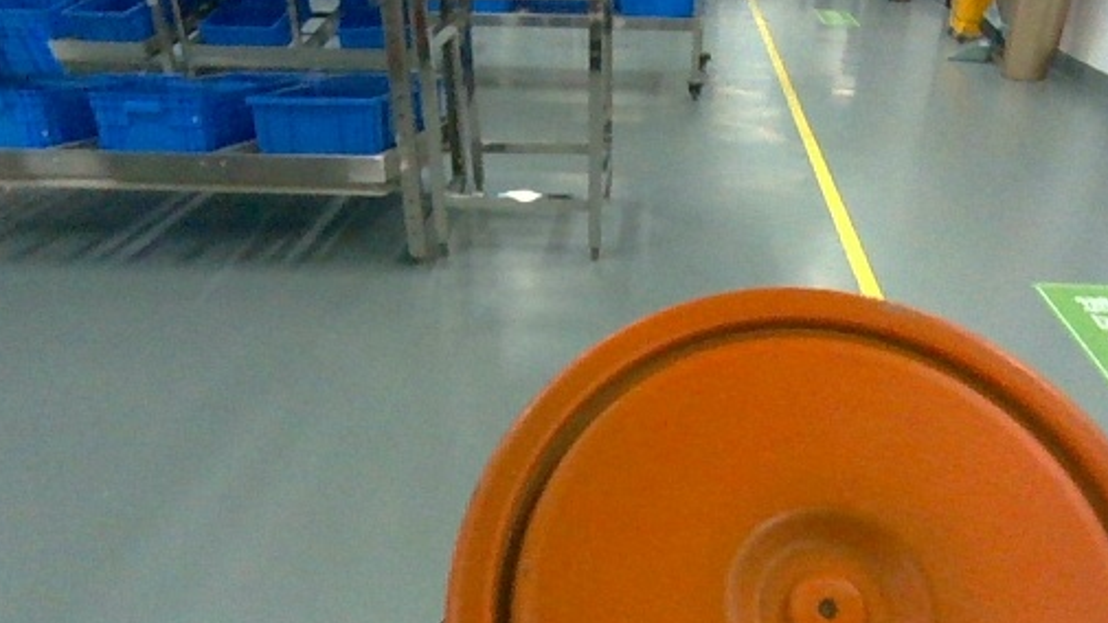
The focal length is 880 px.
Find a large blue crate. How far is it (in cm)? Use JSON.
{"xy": [49, 112], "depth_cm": 242.7}
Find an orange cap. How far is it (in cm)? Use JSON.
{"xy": [823, 606], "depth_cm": 7.1}
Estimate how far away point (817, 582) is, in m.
0.071
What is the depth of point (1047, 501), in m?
0.068
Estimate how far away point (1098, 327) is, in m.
2.344
